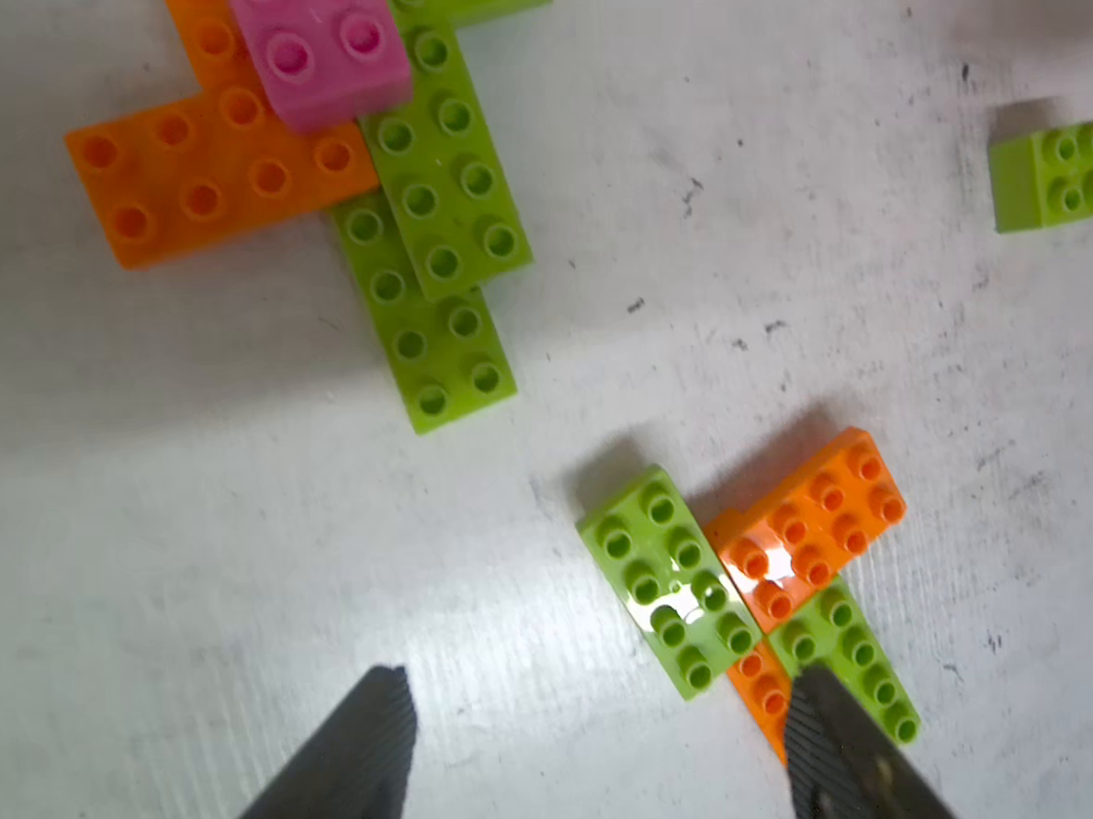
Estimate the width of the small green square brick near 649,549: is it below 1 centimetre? Nope.
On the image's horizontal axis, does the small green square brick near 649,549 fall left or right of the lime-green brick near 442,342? right
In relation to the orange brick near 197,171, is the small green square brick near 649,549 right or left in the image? right
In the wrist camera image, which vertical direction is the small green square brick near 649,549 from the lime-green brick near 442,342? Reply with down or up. down
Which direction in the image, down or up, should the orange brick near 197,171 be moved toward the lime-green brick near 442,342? down
